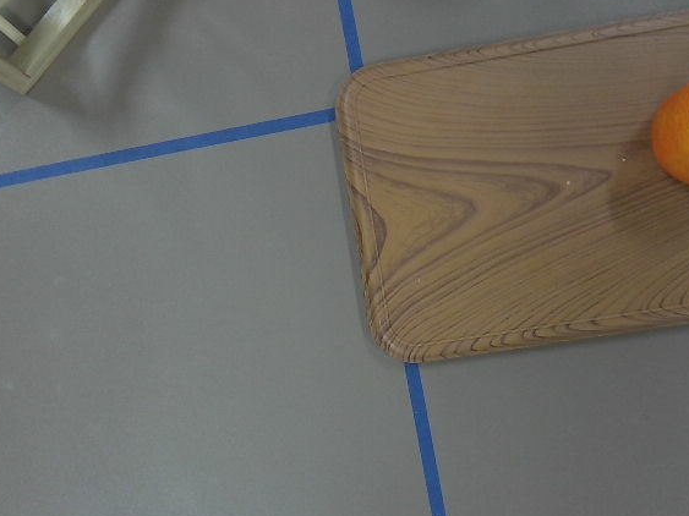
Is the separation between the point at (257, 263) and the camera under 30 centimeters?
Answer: no
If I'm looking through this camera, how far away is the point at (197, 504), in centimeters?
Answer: Depth: 42.2 centimeters.
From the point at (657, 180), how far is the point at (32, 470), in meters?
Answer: About 0.508 meters.
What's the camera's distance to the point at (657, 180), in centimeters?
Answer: Roughly 40.3 centimeters from the viewpoint.
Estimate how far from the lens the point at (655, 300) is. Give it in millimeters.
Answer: Roughly 401 millimeters.
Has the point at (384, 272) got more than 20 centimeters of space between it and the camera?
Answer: yes
